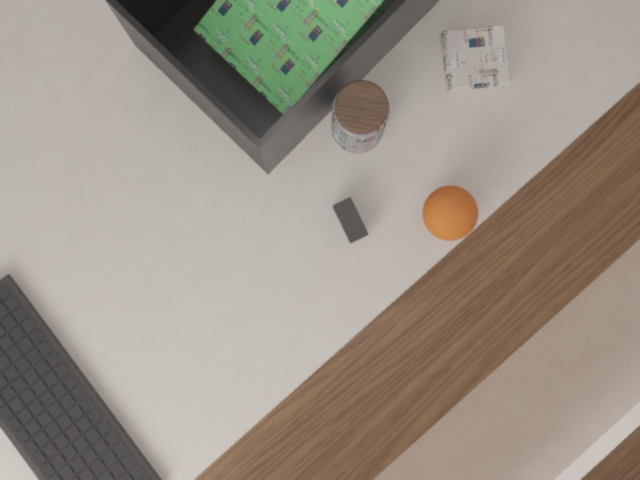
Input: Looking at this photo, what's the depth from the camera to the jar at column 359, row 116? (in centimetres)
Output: 131 centimeters
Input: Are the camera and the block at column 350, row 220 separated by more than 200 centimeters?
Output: no
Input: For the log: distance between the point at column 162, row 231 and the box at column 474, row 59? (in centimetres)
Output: 49 centimeters
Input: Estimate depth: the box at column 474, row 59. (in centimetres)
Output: 144 centimeters
